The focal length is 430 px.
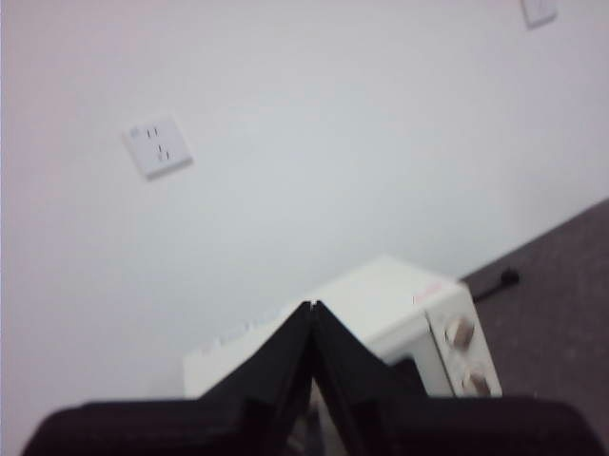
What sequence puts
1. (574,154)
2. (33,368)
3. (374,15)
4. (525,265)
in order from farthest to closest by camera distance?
(574,154) > (525,265) > (374,15) > (33,368)

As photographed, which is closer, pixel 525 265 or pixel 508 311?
pixel 508 311

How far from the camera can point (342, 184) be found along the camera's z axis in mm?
873

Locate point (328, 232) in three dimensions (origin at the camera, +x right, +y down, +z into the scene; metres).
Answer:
(0.035, 0.007, 0.879)

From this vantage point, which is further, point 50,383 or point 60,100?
point 50,383

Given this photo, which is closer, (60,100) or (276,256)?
(60,100)

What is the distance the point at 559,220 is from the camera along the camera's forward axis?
3.461ft

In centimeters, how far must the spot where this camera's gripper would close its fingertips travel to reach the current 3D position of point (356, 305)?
46.7

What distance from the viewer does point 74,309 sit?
2.479 ft

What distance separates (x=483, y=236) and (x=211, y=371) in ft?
2.307

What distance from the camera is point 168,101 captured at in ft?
2.483

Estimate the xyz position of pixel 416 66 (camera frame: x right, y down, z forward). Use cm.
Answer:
(21.2, -33.2, 88.1)

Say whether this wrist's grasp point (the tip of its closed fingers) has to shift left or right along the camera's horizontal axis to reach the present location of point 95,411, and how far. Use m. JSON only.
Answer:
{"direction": "left", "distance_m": 0.029}

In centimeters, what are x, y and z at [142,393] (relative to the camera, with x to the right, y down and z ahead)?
(-31.6, 30.9, 81.1)

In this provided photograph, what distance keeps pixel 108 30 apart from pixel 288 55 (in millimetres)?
306

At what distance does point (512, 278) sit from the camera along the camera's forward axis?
884mm

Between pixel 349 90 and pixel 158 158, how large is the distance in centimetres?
38.4

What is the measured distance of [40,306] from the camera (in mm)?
739

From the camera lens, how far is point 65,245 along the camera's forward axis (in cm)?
73.8

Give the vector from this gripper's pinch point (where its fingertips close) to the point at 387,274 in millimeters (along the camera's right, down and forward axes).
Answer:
(112, 37, 518)

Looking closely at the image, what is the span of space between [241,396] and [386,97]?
34.03 inches

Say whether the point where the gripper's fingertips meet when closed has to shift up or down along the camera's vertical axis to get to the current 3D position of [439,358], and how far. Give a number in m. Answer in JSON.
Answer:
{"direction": "down", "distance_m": 0.131}

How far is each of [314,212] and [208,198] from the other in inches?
8.17

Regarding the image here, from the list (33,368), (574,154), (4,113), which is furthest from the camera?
(574,154)

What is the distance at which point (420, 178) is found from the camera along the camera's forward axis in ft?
3.030

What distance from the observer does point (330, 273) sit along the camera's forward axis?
89.4 cm

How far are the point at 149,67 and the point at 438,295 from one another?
0.600 m
